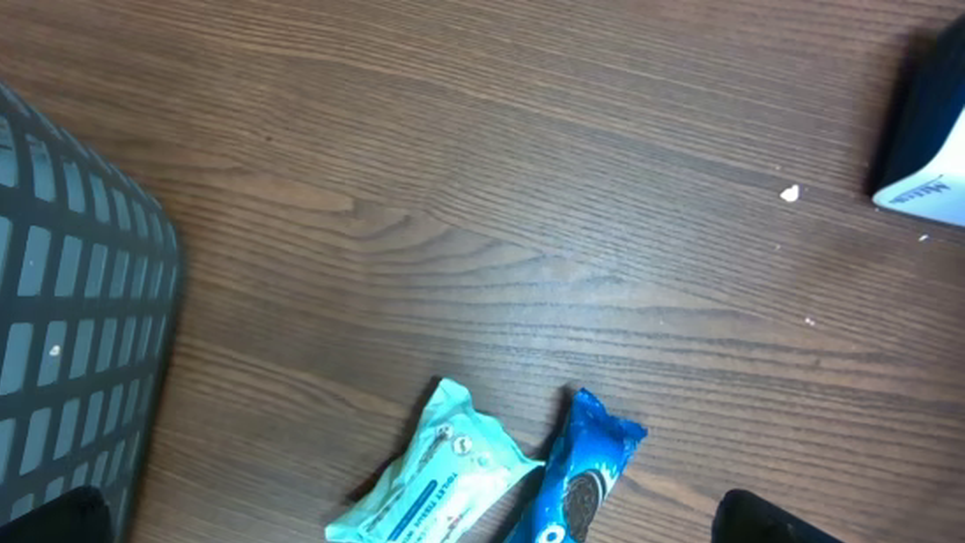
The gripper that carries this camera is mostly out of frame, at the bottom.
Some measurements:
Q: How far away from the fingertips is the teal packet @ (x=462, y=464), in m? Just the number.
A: 0.27
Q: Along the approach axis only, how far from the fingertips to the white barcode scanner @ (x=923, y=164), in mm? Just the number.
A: 260
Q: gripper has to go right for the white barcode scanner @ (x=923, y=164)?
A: Yes.
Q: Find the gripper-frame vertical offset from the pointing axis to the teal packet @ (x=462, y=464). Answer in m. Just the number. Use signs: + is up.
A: -0.17
